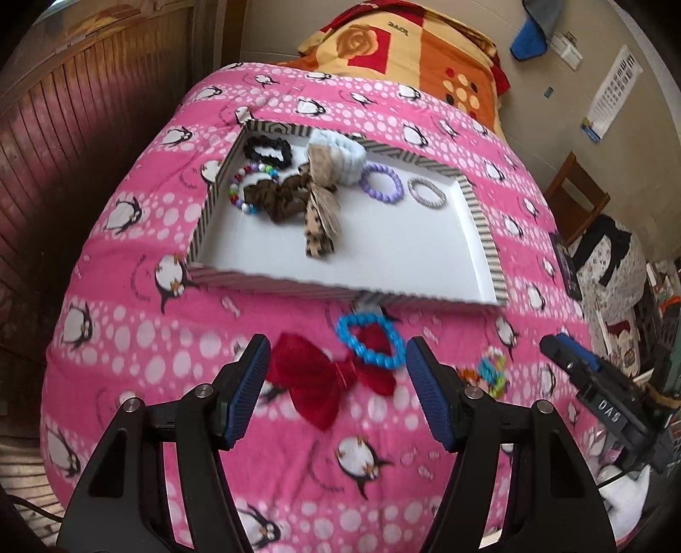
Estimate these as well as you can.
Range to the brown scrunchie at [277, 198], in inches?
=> 9.8 in
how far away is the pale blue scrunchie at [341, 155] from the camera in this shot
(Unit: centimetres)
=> 27.5 cm
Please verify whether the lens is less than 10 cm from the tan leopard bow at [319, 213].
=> No
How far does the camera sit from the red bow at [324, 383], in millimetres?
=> 191 mm
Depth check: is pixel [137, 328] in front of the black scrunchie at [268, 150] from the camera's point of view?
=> Yes
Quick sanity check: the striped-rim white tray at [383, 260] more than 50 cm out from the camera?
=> No
